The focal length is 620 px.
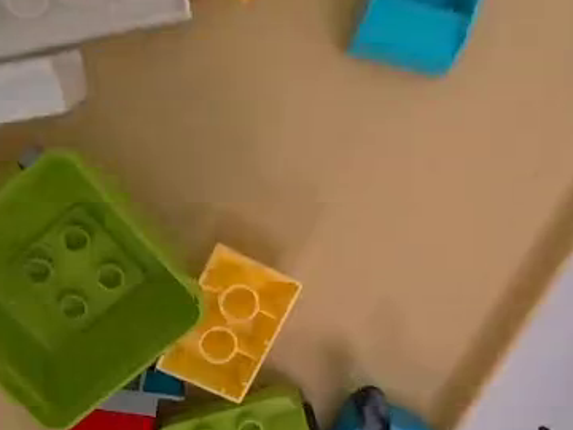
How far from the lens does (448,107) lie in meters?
0.219

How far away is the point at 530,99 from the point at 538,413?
0.407 feet

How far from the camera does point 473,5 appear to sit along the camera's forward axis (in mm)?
191

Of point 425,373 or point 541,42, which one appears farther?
point 425,373

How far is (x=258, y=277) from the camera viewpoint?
20.1 centimetres

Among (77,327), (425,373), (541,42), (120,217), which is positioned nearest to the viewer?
(120,217)

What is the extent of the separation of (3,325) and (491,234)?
17.0 cm

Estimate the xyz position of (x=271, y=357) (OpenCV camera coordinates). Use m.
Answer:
(-0.006, 0.054, 0.231)

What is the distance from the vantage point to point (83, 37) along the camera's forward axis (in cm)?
18.9

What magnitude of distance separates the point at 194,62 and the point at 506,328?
150 millimetres

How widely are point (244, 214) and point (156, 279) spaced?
0.140 feet

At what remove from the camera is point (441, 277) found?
232 millimetres

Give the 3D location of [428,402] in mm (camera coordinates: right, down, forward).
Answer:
(55, 73, 242)

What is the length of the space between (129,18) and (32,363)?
110 millimetres

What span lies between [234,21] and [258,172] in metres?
0.050

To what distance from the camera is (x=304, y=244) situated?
22.4 centimetres

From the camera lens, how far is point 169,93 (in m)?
0.208

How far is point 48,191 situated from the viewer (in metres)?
0.174

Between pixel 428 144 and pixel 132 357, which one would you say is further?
pixel 428 144

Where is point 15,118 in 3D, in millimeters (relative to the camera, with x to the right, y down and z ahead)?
(-74, -26, 167)

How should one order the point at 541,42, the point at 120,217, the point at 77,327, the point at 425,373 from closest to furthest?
1. the point at 120,217
2. the point at 77,327
3. the point at 541,42
4. the point at 425,373

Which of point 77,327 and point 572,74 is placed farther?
point 572,74

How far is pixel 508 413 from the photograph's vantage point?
0.249 metres
